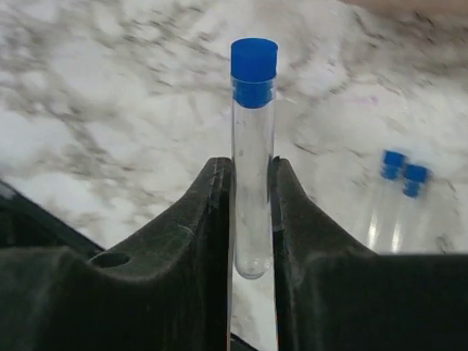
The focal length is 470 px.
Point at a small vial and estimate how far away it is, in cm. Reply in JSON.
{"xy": [252, 49], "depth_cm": 12.3}
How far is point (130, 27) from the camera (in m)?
0.42
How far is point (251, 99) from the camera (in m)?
0.12
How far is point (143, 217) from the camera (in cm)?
39.3
